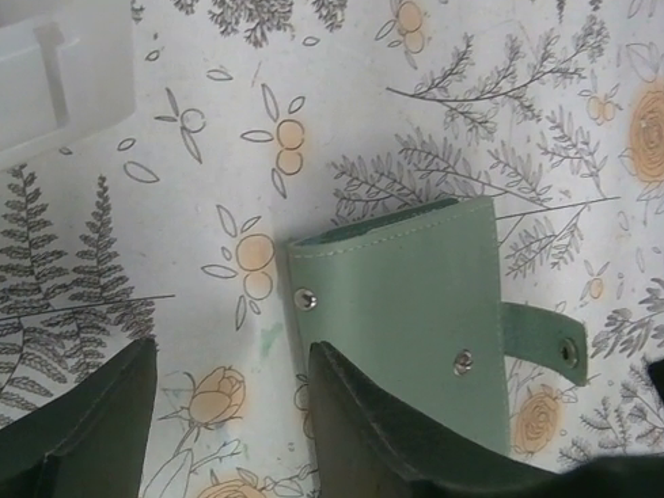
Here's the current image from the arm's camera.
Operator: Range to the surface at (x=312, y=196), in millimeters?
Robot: The surface at (x=312, y=196) sits about 182 millimeters away.
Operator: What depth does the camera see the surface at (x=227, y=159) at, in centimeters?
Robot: Approximately 16.4 centimeters.
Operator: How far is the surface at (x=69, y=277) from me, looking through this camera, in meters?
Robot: Roughly 0.140 meters from the viewpoint.
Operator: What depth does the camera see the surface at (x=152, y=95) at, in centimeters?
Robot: Maybe 15.0 centimeters.
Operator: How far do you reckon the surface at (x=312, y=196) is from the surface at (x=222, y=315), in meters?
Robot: Straight line: 0.047 meters.
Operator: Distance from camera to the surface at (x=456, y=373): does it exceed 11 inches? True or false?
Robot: false
